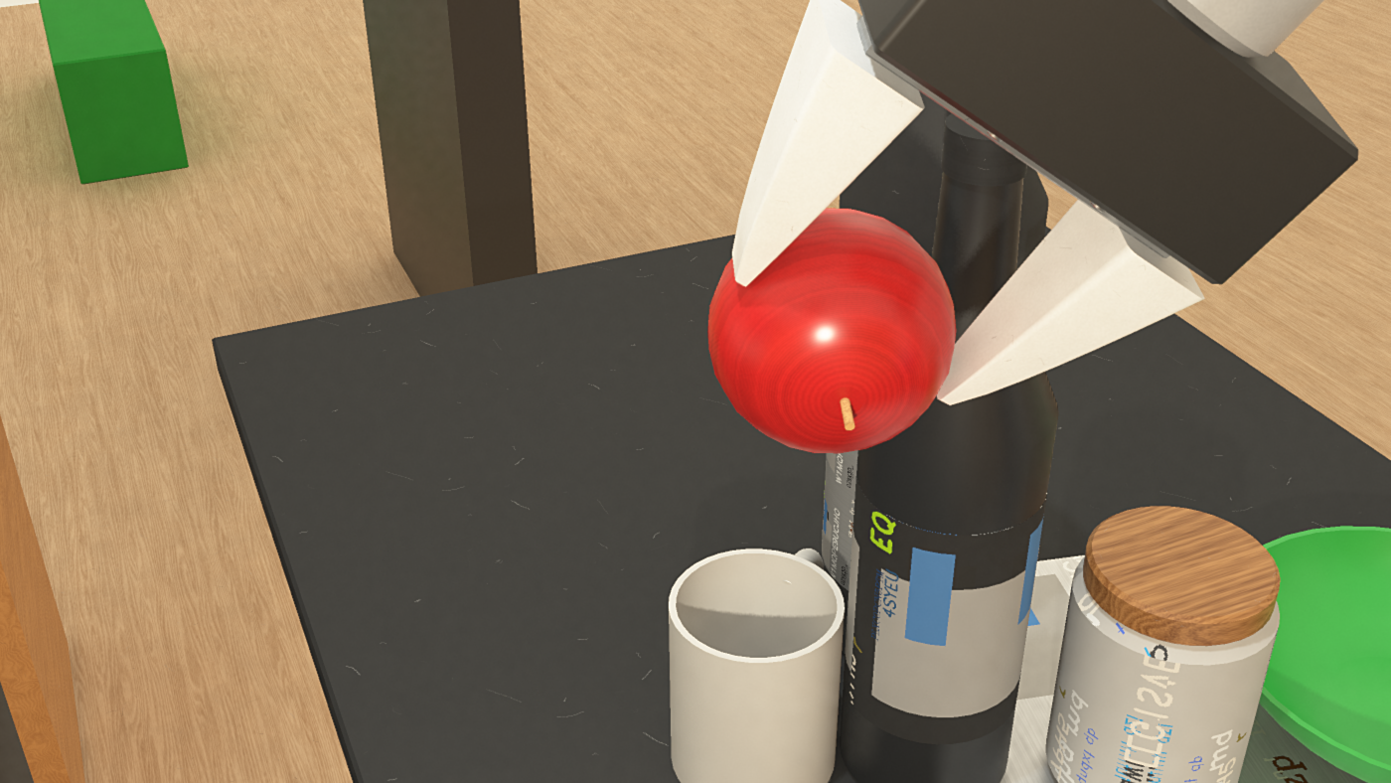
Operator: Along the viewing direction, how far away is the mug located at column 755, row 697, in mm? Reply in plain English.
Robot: It's roughly 616 mm from the lens.
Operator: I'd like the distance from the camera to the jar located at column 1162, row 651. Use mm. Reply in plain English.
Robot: I'd say 588 mm.
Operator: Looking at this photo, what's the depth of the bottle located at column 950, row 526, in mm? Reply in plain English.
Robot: Roughly 571 mm.
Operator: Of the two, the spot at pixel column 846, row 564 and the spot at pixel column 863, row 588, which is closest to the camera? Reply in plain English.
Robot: The spot at pixel column 863, row 588, it seems.
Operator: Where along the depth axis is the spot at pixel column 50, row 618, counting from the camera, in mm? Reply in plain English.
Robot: Maybe 1864 mm.
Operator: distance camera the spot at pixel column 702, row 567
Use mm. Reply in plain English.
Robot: Roughly 660 mm from the viewpoint.
